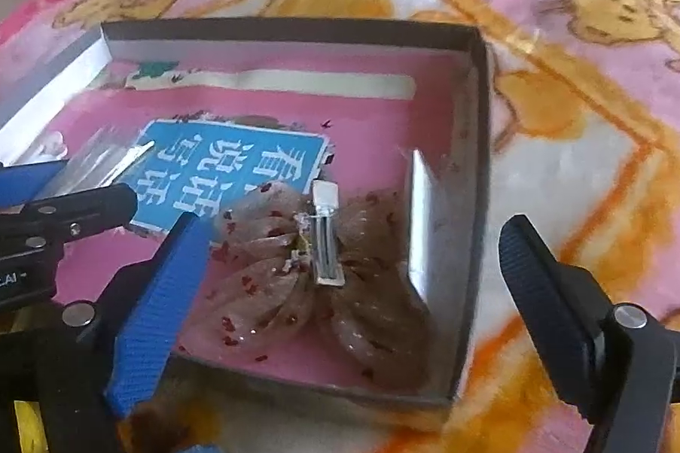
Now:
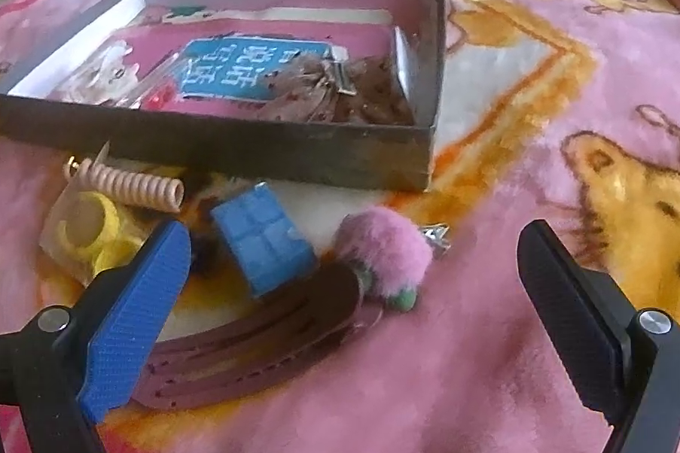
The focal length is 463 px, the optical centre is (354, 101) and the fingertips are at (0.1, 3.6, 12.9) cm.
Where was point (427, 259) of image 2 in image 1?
out of view
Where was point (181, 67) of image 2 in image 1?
[131, 169]
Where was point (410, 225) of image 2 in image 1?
out of view
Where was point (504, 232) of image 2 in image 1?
out of view
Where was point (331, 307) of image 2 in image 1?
out of view
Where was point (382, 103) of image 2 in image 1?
[387, 293]
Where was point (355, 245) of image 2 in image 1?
out of view
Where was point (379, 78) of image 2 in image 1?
[383, 245]
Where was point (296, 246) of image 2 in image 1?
out of view
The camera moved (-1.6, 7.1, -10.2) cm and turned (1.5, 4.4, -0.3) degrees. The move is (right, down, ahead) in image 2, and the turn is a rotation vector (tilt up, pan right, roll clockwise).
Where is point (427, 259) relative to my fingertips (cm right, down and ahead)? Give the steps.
Same point in image 1: out of view, so can't triangulate
Depth ~ 17.4 cm
Right of the camera ~ 2.9 cm
Down from the camera ~ 6.3 cm
Offset = (right, down, depth) - fingertips = (2.9, 6.3, 17.4) - (0.1, 3.6, 12.9) = (2.8, 2.7, 4.5) cm
Would closing now pinch that exact spot? no
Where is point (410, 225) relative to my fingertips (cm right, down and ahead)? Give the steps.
Same point in image 1: out of view, so can't triangulate
Depth ~ 17.5 cm
Right of the camera = (x - centre x) * depth / focal length = (410 - 354) * 17.5 / 463 = 2.1 cm
Down from the camera = (y - centre y) * depth / focal length = (225 - 101) * 17.5 / 463 = 4.7 cm
Offset = (right, down, depth) - fingertips = (2.1, 4.7, 17.5) - (0.1, 3.6, 12.9) = (2.0, 1.1, 4.6) cm
Would closing now pinch that exact spot? no
